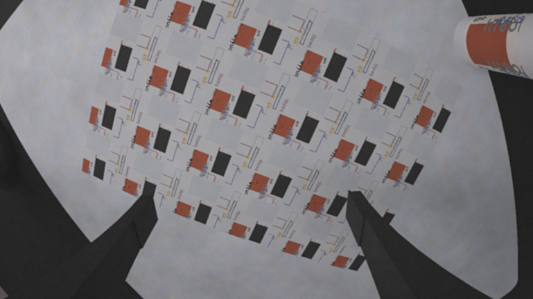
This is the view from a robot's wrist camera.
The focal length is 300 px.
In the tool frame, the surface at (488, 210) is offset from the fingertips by 253mm right, 80mm down and 94mm forward.
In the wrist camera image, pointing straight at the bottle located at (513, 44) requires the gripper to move up.
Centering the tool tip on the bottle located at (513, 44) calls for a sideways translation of 165mm right.
